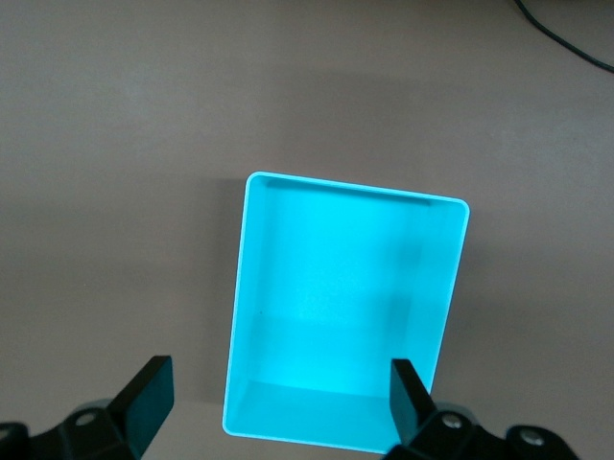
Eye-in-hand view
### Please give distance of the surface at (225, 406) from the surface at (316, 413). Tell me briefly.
About 126 mm.

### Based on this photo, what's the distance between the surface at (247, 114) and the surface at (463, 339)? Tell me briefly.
roughly 420 mm

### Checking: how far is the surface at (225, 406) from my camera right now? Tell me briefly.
Roughly 415 mm from the viewpoint.

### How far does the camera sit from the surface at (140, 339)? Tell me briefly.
It's about 522 mm away.

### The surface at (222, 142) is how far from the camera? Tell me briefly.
Around 477 mm.

